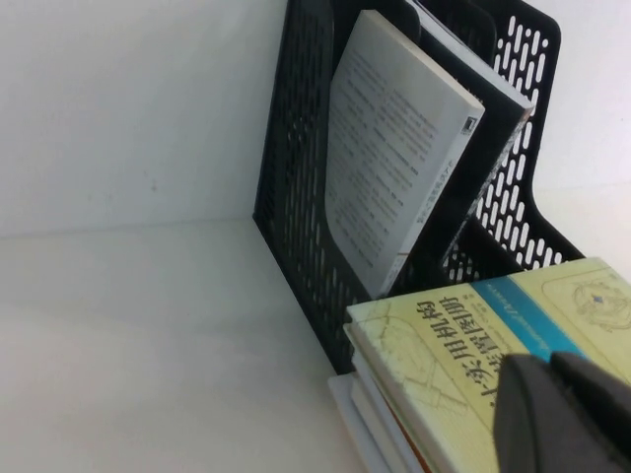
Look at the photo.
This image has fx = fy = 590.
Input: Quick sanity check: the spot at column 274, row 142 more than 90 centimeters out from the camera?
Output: no
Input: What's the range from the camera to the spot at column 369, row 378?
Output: It's 44 centimeters away.
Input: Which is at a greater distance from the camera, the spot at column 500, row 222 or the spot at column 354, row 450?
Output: The spot at column 500, row 222, I'd say.
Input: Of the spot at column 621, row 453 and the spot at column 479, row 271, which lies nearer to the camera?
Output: The spot at column 621, row 453 is nearer the lens.
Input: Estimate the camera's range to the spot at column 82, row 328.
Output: It's roughly 55 centimeters from the lens.
